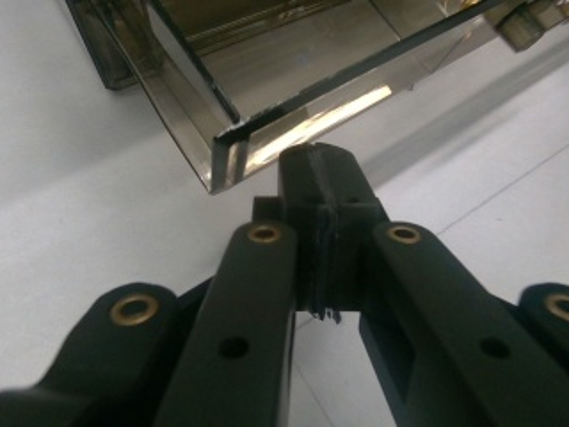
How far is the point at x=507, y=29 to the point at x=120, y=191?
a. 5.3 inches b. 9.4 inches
a.
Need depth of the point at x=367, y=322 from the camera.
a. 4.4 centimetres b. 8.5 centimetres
b.
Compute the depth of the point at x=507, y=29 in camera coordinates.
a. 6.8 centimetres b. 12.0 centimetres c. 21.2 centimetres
b.
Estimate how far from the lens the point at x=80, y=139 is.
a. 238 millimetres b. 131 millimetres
b.
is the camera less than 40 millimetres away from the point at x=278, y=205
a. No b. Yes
a.
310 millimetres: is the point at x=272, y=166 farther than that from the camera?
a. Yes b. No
b.
